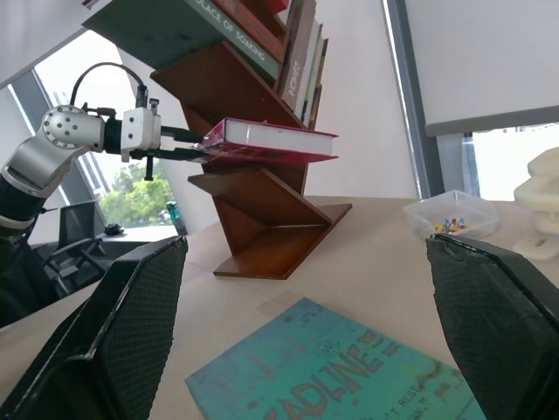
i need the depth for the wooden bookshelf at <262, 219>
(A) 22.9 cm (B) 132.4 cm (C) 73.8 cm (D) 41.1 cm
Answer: C
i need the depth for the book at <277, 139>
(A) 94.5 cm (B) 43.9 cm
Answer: B
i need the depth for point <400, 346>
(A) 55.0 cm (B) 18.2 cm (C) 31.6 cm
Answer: C
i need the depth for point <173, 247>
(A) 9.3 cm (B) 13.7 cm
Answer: A
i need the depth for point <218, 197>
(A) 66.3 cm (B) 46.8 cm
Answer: A
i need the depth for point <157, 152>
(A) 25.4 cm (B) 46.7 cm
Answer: B
